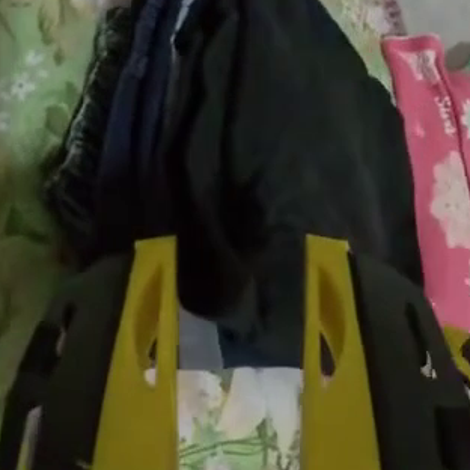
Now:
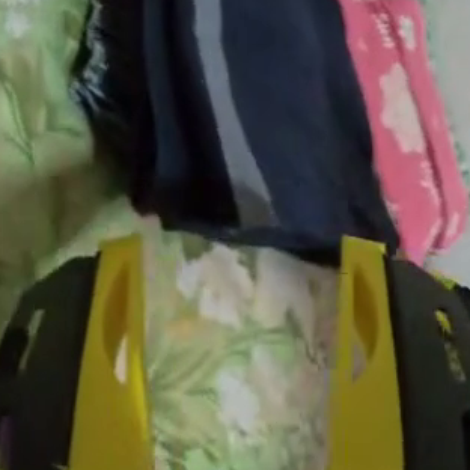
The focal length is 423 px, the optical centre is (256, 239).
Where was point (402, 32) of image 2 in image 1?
[465, 118]
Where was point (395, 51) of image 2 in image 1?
[454, 138]
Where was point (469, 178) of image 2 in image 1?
out of view
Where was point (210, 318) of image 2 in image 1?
hidden
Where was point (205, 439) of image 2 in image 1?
out of view
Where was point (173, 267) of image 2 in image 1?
hidden
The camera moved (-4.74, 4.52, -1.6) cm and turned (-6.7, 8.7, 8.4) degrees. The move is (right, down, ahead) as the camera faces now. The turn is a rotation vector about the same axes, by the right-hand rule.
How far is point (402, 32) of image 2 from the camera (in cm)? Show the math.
Match in image 1: (465, 118)
Lens distortion: too large to triangulate
Depth by eye: about 68.0 cm
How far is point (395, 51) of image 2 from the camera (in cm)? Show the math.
Match in image 1: (454, 138)
Lens distortion: too large to triangulate
Depth by eye: about 68.5 cm
